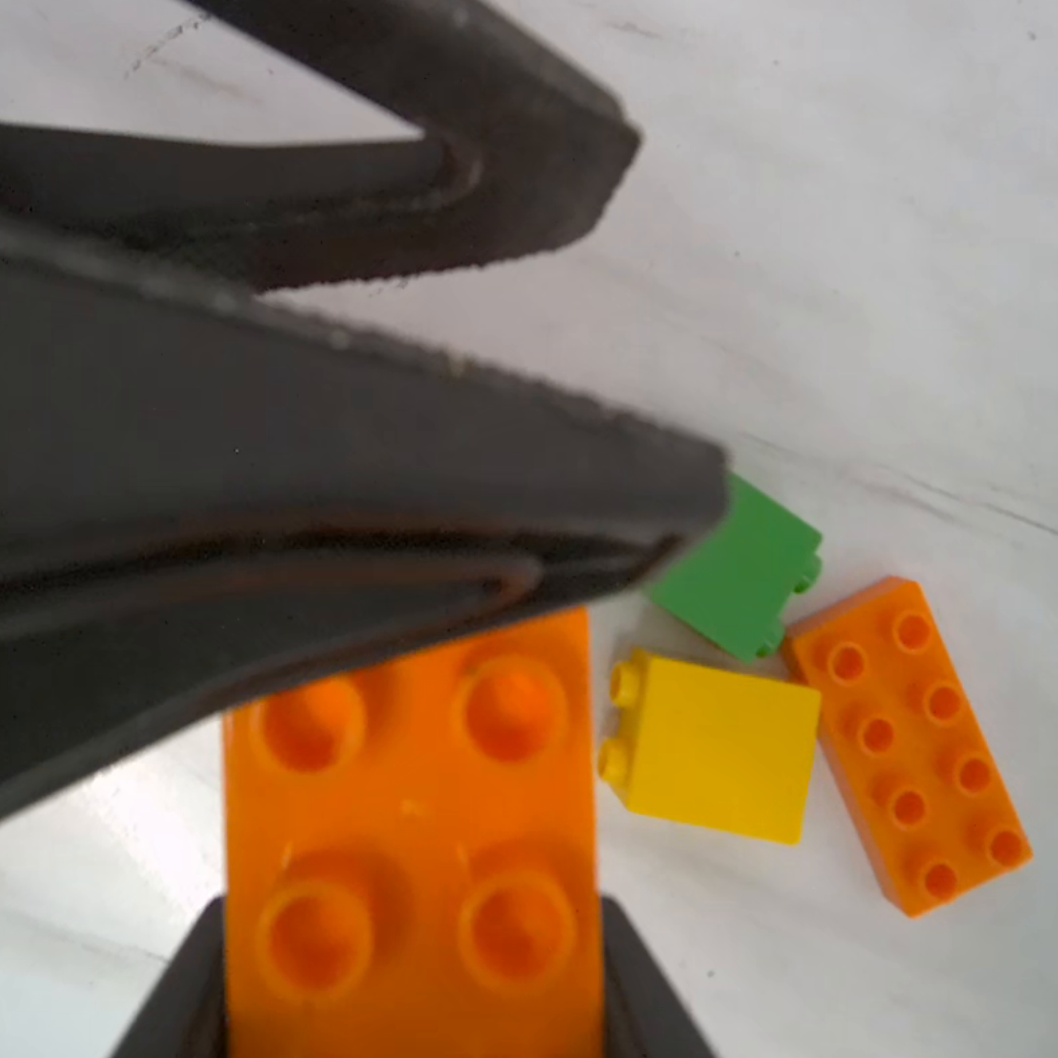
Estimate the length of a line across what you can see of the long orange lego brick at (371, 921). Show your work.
True size ≈ 3.2 cm
Edges: (229, 927), (599, 914)
Size in pixels = √((599 - 229)² + (927 - 914)²) = 370 px
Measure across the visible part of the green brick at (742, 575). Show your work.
True size ≈ 3.2 cm
Edges: (702, 635), (788, 510)
Size in pixels = √((788 - 702)² + (635 - 510)²) = 152 px
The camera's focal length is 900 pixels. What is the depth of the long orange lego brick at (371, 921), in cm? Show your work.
Distance from the camera = focal length · true size / size in pixels = 900 · 3.2 / 370 = 7.8 cm
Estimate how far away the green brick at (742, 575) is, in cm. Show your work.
Distance from the camera = focal length · true size / size in pixels = 900 · 3.2 / 152 = 18.9 cm
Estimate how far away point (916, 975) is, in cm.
20.9
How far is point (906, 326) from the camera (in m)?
0.214
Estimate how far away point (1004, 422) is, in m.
0.214
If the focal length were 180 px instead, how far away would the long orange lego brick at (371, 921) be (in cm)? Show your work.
Distance from the camera = focal length · true size / size in pixels = 180 · 3.2 / 370 = 1.6 cm
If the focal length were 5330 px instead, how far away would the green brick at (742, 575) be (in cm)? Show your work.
Distance from the camera = focal length · true size / size in pixels = 5330 · 3.2 / 152 = 112.2 cm
